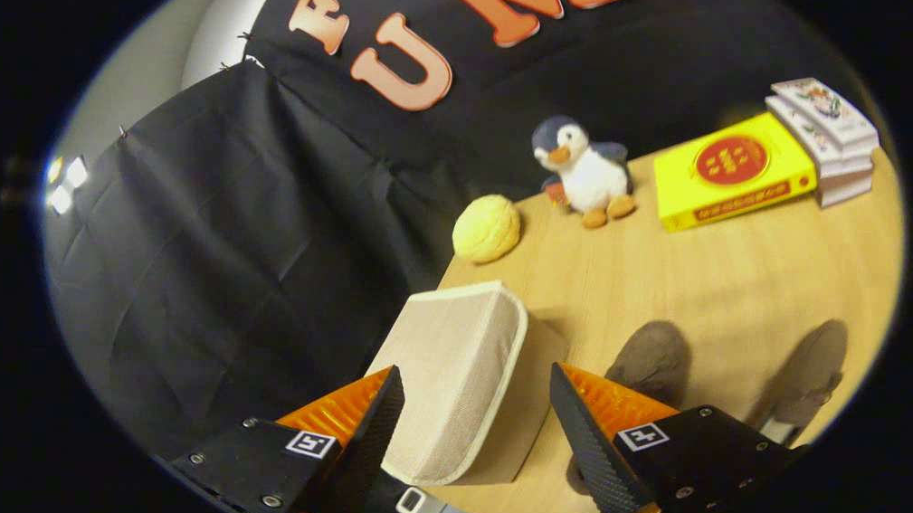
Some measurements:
Give me the direct distance from the storage box near (452, 382) to the light wood table near (701, 290). (in cm)
=> roughly 32.9 cm
The penguin toy near (585, 169) or the yellow ball near (487, 228): which one is farther away from the camera?
=> the yellow ball
Please work out how wide the yellow ball near (487, 228) is. (in cm)
=> roughly 14.9 cm
